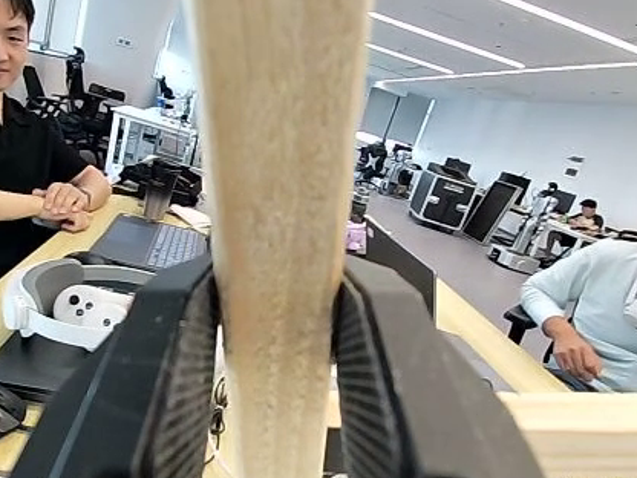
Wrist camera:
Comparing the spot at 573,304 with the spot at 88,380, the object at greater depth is the spot at 573,304.
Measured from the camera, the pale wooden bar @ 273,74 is 68 mm away.
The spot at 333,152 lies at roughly 73 mm from the camera.
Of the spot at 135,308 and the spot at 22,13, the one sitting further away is the spot at 22,13.
